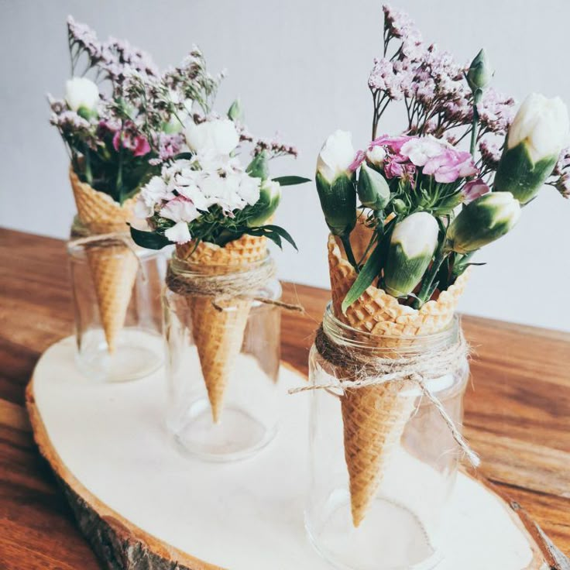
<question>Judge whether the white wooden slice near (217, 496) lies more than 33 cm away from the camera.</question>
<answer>Yes.</answer>
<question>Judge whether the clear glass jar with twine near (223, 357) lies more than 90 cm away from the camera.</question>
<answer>No.</answer>
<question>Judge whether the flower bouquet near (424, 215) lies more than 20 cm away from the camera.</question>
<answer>Yes.</answer>
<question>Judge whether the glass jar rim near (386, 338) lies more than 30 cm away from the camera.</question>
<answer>Yes.</answer>
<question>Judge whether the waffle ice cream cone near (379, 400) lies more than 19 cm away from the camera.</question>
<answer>Yes.</answer>
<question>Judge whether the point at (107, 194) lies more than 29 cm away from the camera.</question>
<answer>Yes.</answer>
